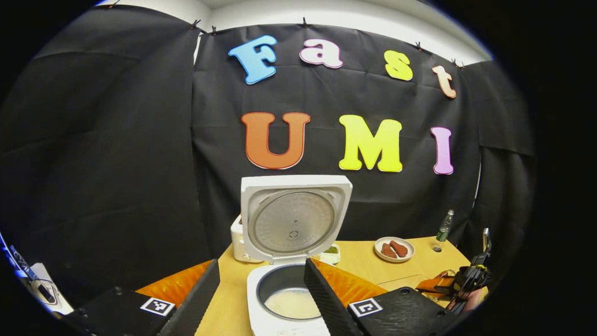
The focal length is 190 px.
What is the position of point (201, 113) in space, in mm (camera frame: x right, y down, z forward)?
(-454, -315, 770)

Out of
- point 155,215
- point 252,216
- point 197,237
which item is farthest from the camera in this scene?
point 197,237

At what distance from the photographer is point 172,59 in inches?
22.63

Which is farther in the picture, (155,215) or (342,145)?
(342,145)

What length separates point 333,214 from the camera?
387mm

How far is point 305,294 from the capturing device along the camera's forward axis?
0.362 meters

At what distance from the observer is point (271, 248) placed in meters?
0.385

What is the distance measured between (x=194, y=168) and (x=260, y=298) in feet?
2.433

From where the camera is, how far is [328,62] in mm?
779

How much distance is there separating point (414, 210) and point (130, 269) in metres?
1.397

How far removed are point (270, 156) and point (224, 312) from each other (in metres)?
0.716

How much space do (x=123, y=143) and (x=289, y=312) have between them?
31.99 inches

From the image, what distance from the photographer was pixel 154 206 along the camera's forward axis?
0.581 meters

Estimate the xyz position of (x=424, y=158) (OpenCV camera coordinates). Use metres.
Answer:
(0.665, -0.073, 0.799)

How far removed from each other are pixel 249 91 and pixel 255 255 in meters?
0.789

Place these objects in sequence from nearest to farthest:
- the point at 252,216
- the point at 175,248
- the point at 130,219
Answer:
the point at 252,216, the point at 130,219, the point at 175,248

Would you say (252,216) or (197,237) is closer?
(252,216)

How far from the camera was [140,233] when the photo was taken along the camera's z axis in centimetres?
49.7

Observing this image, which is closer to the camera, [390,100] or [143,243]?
[143,243]

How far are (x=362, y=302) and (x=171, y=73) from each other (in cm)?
99.3

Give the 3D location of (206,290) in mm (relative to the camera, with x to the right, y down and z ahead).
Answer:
(-60, 95, 89)

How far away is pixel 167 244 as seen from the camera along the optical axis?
2.028 ft

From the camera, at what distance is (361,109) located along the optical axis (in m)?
0.808
